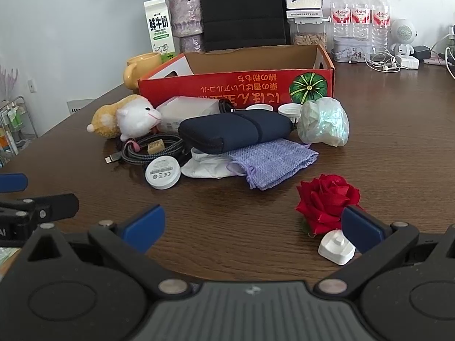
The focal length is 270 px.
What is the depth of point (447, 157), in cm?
28.0
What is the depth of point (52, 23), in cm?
103.3
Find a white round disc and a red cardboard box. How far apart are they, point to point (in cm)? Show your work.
White round disc: at (163, 172), depth: about 28.7 cm
Red cardboard box: at (238, 89), depth: about 41.8 cm
Difference in the image plane: about 13.9 cm
Depth difference = 41.8 - 28.7 = 13.1 cm
Distance = sqrt(difference in the image plane^2 + depth difference^2) = sqrt(13.9^2 + 13.1^2) = 19.1 cm
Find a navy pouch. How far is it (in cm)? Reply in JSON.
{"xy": [235, 127], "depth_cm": 28.8}
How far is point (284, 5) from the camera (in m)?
0.692
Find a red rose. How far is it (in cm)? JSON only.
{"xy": [328, 200], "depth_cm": 20.4}
